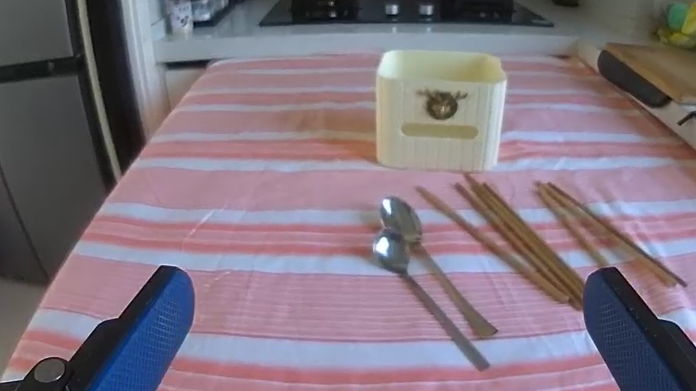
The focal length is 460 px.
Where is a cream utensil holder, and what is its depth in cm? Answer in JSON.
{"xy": [438, 104], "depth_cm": 56.1}
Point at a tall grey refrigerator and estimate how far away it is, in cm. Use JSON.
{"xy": [10, 127], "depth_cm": 98.2}
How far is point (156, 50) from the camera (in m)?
0.991
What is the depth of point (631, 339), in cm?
8.1
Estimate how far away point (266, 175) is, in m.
0.585
